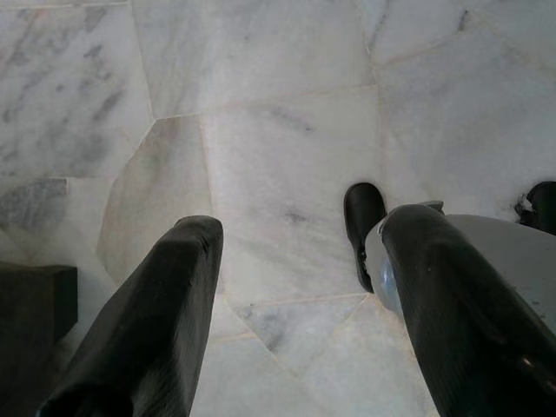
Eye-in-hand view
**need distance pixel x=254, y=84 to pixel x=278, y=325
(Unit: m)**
Around 0.454 m.

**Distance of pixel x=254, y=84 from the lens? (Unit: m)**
0.642 m or so.

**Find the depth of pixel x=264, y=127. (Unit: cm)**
64.7 cm from the camera.

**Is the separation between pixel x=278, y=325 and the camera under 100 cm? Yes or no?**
Yes

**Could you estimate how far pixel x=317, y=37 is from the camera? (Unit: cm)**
Pixel x=317, y=37 sits about 62.2 cm away.

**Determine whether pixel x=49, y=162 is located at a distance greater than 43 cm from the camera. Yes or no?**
Yes

